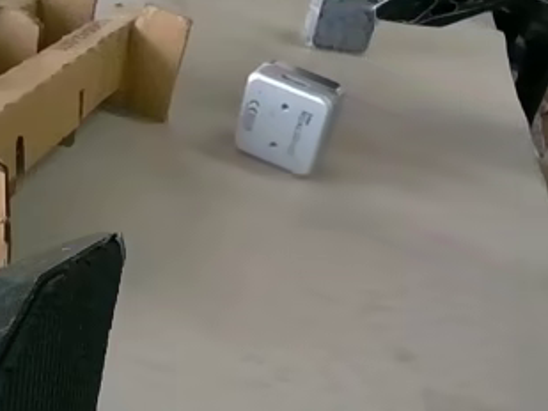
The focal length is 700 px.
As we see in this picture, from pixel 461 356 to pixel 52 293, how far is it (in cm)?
19.5

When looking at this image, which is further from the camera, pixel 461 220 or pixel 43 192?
pixel 461 220

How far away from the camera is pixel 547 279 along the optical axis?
0.973 feet

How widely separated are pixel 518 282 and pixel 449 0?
0.424 ft

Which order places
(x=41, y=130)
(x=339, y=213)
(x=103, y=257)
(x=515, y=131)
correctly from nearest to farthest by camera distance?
(x=103, y=257), (x=41, y=130), (x=339, y=213), (x=515, y=131)

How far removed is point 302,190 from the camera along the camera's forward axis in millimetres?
308

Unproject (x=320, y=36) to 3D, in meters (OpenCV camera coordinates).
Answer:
(0.030, -0.109, 0.448)

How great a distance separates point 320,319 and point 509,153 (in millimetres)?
202

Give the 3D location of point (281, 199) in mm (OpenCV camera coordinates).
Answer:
(3, -3, 298)

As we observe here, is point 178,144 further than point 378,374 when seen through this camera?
Yes

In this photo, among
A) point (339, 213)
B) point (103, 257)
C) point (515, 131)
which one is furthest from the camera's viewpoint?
point (515, 131)

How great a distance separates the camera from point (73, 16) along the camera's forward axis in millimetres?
316

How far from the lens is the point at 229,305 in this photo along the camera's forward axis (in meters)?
0.24

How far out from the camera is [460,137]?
1.277 ft

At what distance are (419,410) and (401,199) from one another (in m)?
0.12

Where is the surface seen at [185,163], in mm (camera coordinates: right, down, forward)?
(-38, -18, 304)

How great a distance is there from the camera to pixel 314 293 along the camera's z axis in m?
0.25

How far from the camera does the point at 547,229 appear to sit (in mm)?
329

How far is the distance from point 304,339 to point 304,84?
4.60 inches

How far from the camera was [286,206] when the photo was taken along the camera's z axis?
0.30 meters

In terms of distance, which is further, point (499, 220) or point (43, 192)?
point (499, 220)

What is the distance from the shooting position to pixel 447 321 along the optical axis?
0.26 metres

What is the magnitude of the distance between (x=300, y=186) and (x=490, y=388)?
0.397ft
